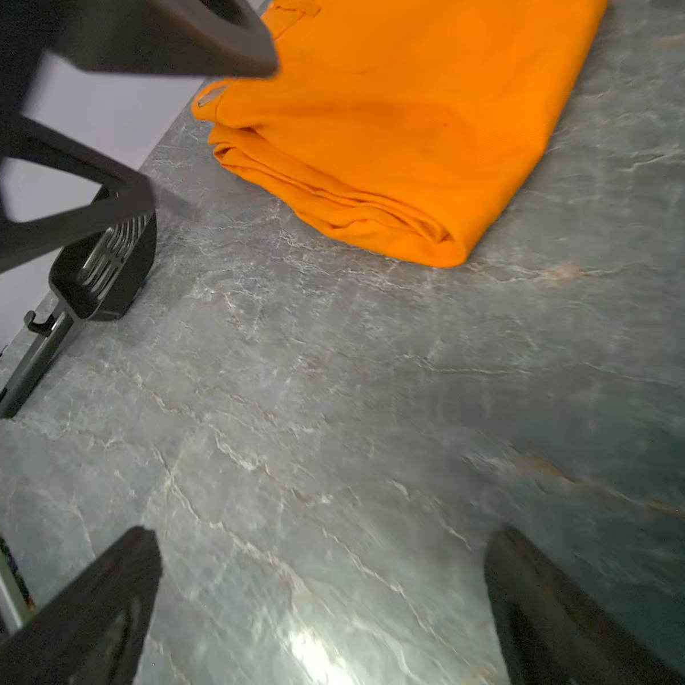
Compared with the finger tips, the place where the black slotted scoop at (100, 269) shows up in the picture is higher.
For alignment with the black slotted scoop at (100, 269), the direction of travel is left.
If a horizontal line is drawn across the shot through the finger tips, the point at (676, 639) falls below it.
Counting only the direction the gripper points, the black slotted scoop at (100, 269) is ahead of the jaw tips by 0.27m.
